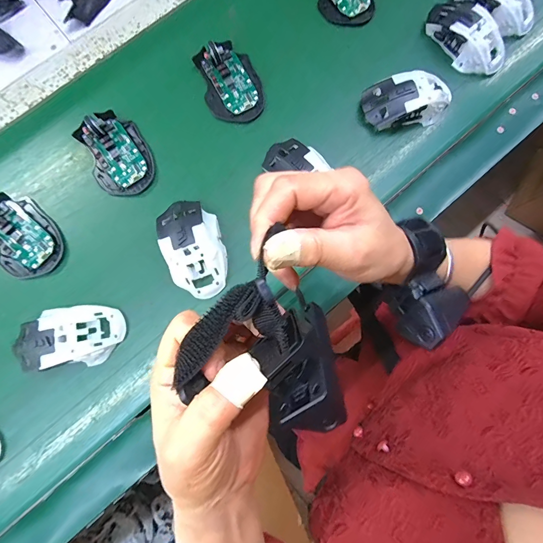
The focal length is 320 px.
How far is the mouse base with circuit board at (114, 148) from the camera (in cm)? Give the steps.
Edges: (95, 112), (138, 195)
Physical span ≈ 11.6 cm
Span in the image = √((138 - 95)² + (195 - 112)²) = 93 px
Depth = focal length · physical span / span in the image = 320 · 11.6 / 93 = 39.9 cm
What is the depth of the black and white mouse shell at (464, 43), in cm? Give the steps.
Edges: (425, 34), (500, 34)
Physical span ≈ 9.7 cm
Span in the image = 500 - 425 = 75 px
Depth = focal length · physical span / span in the image = 320 · 9.7 / 75 = 41.4 cm
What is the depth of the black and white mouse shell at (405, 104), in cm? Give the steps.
Edges: (359, 106), (451, 94)
Physical span ≈ 11.6 cm
Span in the image = √((451 - 359)² + (106 - 94)²) = 93 px
Depth = focal length · physical span / span in the image = 320 · 11.6 / 93 = 39.9 cm
